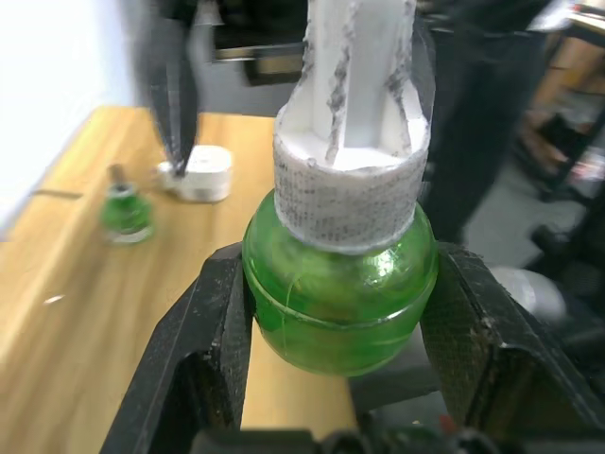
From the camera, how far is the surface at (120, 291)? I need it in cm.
28.8
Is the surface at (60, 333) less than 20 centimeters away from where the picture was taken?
No.
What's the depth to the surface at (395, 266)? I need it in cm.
6.6
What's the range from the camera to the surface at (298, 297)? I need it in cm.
6.7
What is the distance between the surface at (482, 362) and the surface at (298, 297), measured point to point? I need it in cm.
3.3
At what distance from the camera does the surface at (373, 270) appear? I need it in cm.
6.4
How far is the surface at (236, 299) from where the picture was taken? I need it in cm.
7.1
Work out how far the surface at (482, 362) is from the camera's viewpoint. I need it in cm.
6.2
